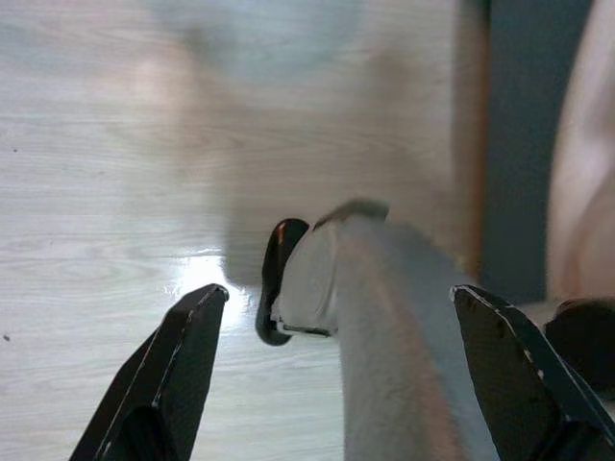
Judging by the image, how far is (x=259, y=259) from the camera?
0.601m

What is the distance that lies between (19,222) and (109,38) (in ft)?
0.929

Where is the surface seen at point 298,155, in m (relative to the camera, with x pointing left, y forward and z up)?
(0.017, 0.592, 0.112)

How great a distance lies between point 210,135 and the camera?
57.2 cm

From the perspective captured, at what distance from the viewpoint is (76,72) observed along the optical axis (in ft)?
1.752

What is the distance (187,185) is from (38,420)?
415mm

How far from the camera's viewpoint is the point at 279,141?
586mm

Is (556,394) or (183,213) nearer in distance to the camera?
(556,394)

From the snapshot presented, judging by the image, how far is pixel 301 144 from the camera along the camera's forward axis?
59.2 centimetres

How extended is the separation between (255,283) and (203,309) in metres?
0.526

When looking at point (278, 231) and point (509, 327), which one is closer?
point (509, 327)

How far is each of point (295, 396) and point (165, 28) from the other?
598 millimetres

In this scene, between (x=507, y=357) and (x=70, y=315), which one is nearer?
(x=507, y=357)

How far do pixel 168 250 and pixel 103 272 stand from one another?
0.098m

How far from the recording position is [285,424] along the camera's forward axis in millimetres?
653

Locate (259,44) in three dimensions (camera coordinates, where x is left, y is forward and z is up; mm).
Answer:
(73, 571, 270)

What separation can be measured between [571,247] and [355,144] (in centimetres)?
32.1

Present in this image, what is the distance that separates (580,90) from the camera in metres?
0.405

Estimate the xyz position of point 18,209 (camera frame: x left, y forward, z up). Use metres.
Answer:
(0.403, 0.539, 0.026)

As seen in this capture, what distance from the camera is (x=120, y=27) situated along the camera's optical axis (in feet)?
1.766

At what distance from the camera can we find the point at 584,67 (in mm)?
401
